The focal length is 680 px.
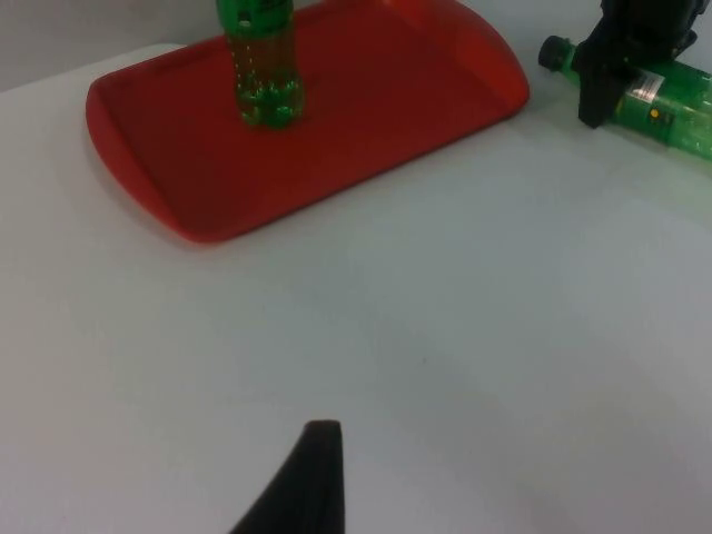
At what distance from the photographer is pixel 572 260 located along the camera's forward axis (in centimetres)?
51.4

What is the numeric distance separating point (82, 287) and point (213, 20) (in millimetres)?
369

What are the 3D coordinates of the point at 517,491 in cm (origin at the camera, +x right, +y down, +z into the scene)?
(9.2, 12.3, 40.0)

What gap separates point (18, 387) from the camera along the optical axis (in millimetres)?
449

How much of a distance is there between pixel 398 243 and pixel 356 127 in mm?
143

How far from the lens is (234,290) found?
499mm

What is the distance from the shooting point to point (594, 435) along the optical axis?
1.386ft

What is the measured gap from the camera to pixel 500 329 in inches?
18.66

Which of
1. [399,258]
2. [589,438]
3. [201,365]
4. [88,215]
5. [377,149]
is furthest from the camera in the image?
[377,149]

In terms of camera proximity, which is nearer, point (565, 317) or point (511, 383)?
point (511, 383)

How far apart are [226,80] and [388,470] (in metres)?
0.42

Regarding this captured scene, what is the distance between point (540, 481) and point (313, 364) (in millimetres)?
160

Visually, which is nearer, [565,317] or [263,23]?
[565,317]

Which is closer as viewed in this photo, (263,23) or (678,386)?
(678,386)

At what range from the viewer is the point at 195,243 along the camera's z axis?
0.53 meters

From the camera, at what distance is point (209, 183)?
1.865ft

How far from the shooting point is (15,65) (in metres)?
0.66

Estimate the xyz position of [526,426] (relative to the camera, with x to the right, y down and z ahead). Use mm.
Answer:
(103, 92, 426)

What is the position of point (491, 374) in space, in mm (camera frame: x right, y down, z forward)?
(86, 63, 451)

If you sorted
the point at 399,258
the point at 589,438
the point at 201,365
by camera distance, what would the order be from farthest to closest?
the point at 399,258 → the point at 201,365 → the point at 589,438

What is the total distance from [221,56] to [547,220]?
0.37 meters

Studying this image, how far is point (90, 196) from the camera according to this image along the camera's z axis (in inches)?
22.26

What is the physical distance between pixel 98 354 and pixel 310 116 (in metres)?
0.29
